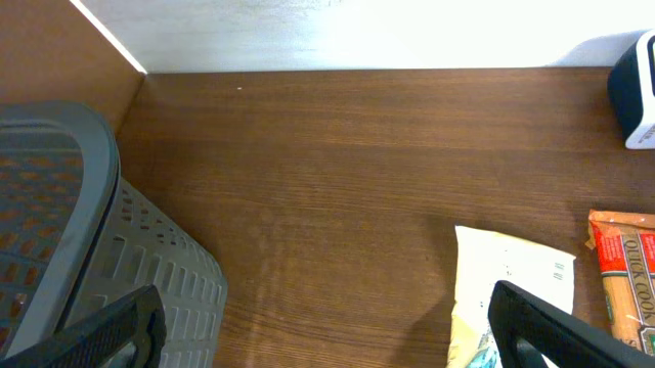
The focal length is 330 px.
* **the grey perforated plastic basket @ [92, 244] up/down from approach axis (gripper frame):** 0.03 metres down.
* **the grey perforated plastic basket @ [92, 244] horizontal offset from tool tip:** 0.12 metres to the left.
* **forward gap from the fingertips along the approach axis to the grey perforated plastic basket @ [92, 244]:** 0.07 metres.
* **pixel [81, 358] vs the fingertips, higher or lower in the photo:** Lower.
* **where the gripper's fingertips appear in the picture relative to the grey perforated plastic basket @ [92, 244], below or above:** Below.
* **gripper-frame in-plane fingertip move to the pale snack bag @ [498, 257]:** 0.18 metres to the right, 0.15 metres down.
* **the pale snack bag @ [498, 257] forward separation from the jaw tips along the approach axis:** 0.21 metres.
